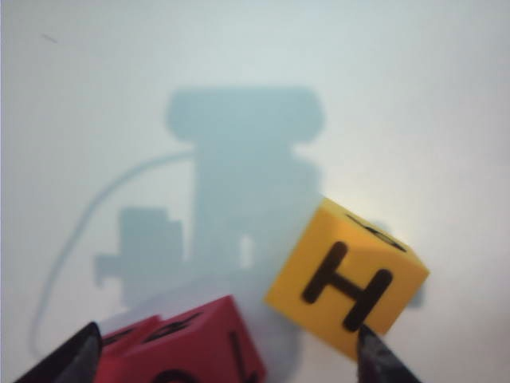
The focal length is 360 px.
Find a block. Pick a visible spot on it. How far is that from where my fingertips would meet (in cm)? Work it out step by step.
Where the fingertips would meet: pixel (226, 337), depth ≈ 9.5 cm
Block: pixel (347, 275), depth ≈ 14.6 cm
Ahead = object depth − fingertip depth = 14.6 − 9.5 = 5.1 cm
Right of the fingertips ≈ 4.4 cm
Down from the fingertips ≈ -0.4 cm
Distance = √(ahead² + right² + down²) = √(5.1² + 4.4² + (-0.4)²) = 6.7 cm
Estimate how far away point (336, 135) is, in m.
0.19
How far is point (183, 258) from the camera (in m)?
0.22
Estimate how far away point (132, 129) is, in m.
0.21
